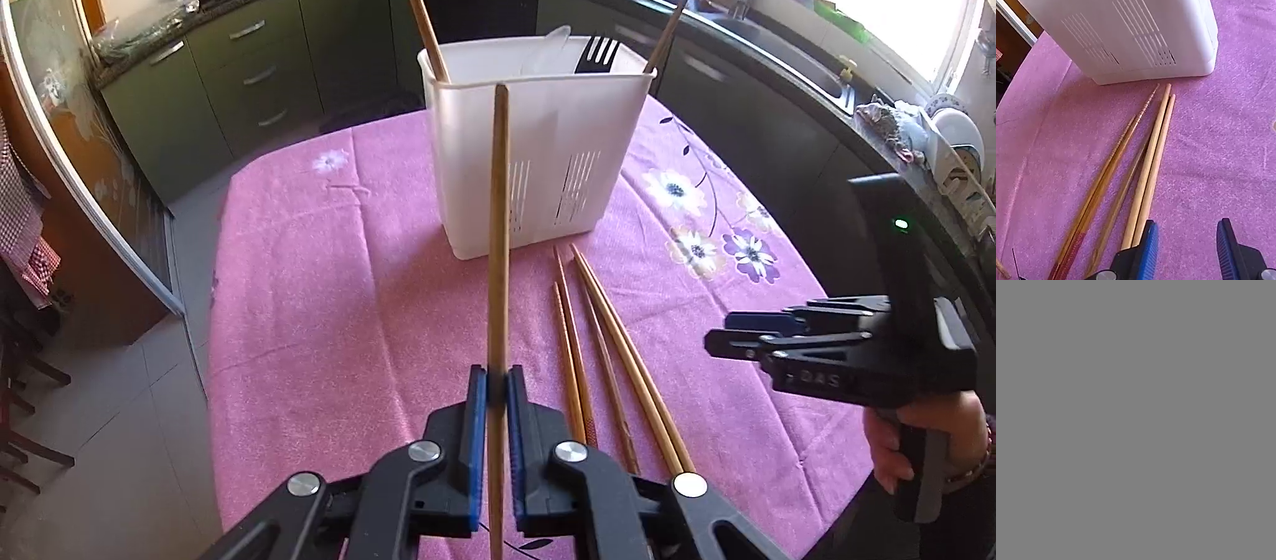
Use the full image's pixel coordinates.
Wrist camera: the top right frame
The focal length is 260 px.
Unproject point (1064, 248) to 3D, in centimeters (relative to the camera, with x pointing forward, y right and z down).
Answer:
(19.7, -6.3, 8.8)

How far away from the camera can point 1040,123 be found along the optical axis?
303mm

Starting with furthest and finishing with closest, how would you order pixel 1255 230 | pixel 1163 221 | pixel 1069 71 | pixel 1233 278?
pixel 1069 71, pixel 1163 221, pixel 1255 230, pixel 1233 278

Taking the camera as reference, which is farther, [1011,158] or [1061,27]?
[1011,158]

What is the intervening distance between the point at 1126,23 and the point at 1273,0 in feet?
0.61

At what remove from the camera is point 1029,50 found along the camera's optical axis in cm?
124.1

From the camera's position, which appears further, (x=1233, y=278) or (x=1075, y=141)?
(x=1075, y=141)

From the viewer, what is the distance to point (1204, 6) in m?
0.18

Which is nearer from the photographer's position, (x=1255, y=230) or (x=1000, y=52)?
(x=1255, y=230)

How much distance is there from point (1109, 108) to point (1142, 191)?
10.1 centimetres

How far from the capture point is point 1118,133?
233 millimetres

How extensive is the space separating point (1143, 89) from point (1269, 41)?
0.13m

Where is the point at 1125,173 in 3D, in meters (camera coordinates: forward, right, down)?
(0.209, -0.008, 0.027)

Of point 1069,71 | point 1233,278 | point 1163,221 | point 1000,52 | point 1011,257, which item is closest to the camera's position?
point 1233,278

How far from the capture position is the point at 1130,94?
0.825 feet

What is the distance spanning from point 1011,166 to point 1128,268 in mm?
261

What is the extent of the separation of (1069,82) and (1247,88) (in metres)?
0.22

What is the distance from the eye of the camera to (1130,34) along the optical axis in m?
0.19

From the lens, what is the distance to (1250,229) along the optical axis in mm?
143

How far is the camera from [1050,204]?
0.23 metres

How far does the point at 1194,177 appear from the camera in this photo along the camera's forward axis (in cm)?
17.9

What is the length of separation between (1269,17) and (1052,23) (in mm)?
213

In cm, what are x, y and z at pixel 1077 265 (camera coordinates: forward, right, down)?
(18.9, -5.2, 9.9)
